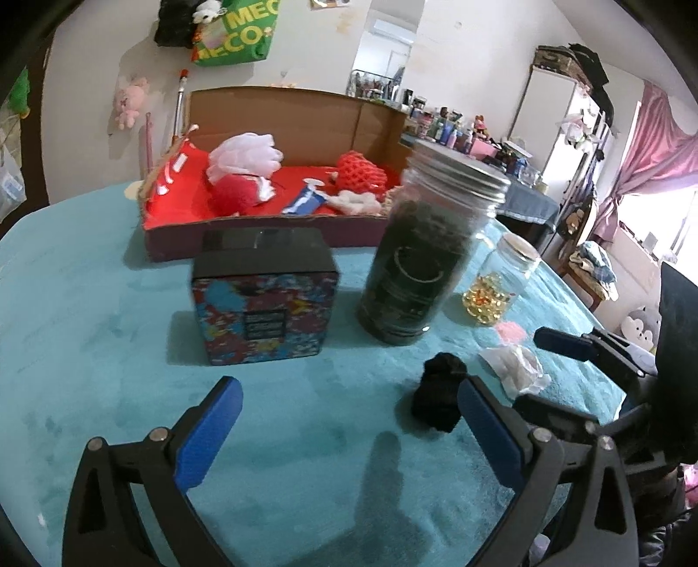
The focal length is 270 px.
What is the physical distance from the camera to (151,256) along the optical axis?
6.96 inches

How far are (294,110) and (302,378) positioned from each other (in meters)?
0.401

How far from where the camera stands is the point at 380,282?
0.165m

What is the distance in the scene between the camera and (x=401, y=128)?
15.57 inches

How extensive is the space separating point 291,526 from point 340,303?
15.4cm

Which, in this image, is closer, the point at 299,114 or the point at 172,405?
the point at 172,405

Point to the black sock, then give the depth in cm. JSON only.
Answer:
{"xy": [438, 401], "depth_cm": 12.9}

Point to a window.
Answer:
(655, 217)

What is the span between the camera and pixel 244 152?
0.263 m

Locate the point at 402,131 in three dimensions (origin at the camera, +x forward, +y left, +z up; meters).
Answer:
(0.399, -0.093, 0.305)

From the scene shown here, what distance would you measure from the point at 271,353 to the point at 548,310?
1.074 feet

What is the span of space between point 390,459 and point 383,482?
0.014 m

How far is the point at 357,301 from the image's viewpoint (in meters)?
0.208

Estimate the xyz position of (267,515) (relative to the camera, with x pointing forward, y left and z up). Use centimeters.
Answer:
(9.0, 3.8, -9.8)

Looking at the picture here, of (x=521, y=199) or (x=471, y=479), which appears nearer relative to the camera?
(x=471, y=479)

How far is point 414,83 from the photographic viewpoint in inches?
43.46

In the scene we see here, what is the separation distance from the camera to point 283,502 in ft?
0.317

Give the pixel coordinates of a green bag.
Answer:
(235, 34)

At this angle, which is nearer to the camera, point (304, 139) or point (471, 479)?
point (471, 479)

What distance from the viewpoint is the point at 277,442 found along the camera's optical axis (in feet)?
0.390
